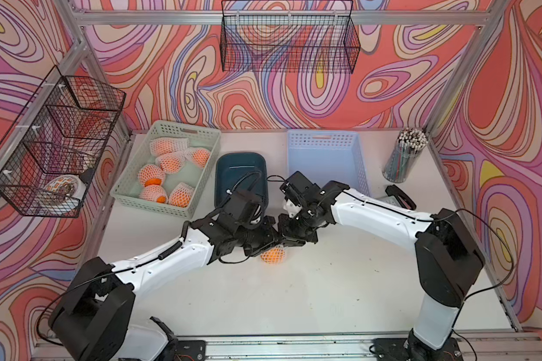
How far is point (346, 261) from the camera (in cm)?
89.5
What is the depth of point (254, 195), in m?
0.699
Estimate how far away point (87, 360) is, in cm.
40.9
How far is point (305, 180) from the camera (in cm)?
72.3
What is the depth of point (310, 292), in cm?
85.7
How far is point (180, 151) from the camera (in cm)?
110.3
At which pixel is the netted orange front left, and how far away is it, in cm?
(155, 193), 95.6 cm
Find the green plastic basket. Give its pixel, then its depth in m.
(126, 186), 1.025 m
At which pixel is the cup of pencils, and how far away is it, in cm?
(410, 142), 94.0 cm
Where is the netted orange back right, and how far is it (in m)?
(199, 156), 1.071 m
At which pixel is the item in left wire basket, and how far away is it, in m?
(69, 185), 0.722 m
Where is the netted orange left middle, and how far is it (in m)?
(149, 171), 1.010 m
